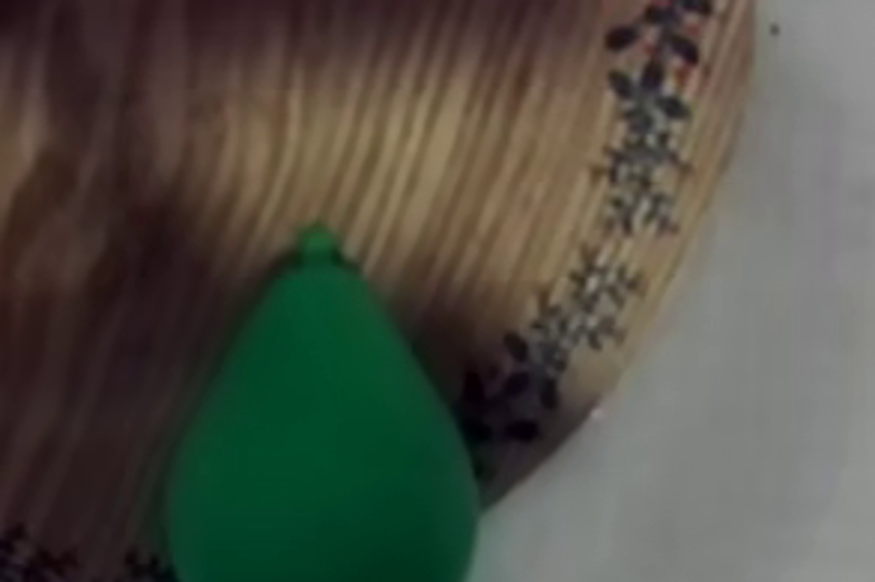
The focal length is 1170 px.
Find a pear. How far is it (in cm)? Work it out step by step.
Location: (321, 482)
Edges: (205, 395), (474, 556)
Size in pixels = sqrt((474 - 205)**2 + (556 - 395)**2) = 313 px
True size ~ 5.9 cm
Distance from the camera = focal length * true size / size in pixels = 1170 * 5.9 / 313 = 22.1 cm
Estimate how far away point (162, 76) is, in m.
0.24
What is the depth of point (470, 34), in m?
0.24
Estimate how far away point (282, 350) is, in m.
0.22
